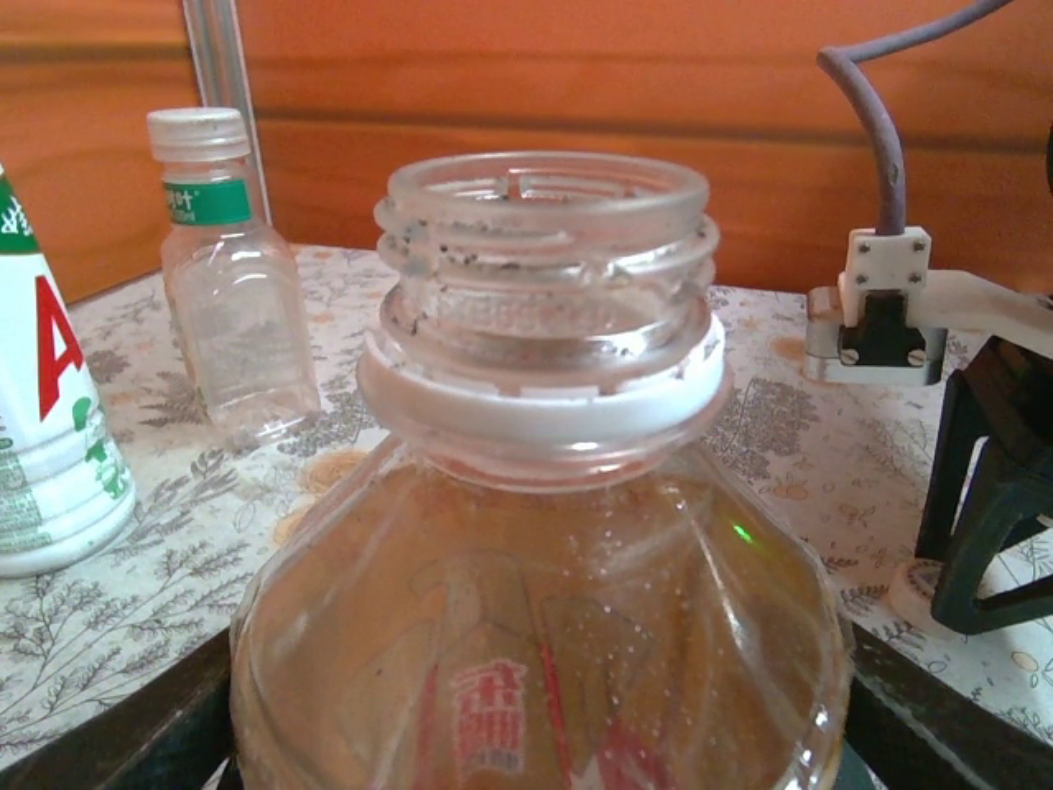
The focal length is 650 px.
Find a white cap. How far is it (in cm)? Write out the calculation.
Pixel: (191, 132)
Opposite edges: (149, 137), (246, 131)
Size in the image = sqrt((246 - 149)**2 + (137 - 131)**2) = 97 px
Real size ~ 4.0 cm
Distance from the camera = focal length * real size / size in the image = 650 * 4.0 / 97 = 26.8 cm
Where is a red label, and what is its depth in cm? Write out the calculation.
Pixel: (53, 320)
Opposite edges: (39, 348), (80, 347)
Size in the image = sqrt((80 - 39)**2 + (348 - 347)**2) = 41 px
Real size ~ 1.5 cm
Distance from the camera = focal length * real size / size in the image = 650 * 1.5 / 41 = 23.8 cm
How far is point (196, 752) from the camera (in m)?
0.063
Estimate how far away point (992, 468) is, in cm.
19.2
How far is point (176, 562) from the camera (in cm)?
26.5
